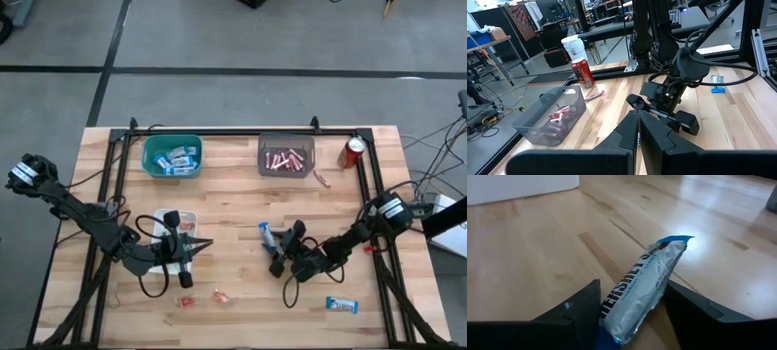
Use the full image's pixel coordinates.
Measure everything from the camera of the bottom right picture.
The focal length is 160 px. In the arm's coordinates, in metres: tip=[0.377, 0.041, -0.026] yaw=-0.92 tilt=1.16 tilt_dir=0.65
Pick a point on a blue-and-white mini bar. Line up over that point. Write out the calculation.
Blue-and-white mini bar: pixel (647, 289)
Going straight down, the gripper lands at: (636, 288)
Error right in the picture ≈ 0.003 m
Error up in the picture ≈ -0.016 m
Picture right, in the arm's axes = (cos(yaw), sin(yaw)) = (cos(-0.92), sin(-0.92)) = (0.606, -0.796)
Picture up, in the arm's axes = (-sin(yaw), cos(yaw)) = (0.796, 0.606)
Move = error right × picture right + error up × picture up = 0.003 × (0.606, -0.796) + (-0.016) × (0.796, 0.606) = (-0.011, -0.012) m
Goal = tip + move = (0.377, 0.041) + (-0.011, -0.012) = (0.366, 0.029) m
Distance to move = √((-0.011)² + (-0.012)²) = 0.016 m
Lined up before the move (within 0.02 m)? 0.016 < 0.02, so yes
